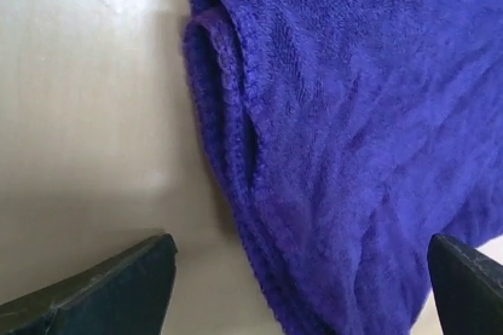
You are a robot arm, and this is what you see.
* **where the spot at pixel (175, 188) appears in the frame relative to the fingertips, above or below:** Above
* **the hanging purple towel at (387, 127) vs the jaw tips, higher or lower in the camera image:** Higher
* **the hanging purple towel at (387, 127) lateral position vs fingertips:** Right by 35 mm
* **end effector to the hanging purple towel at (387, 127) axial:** 64 mm
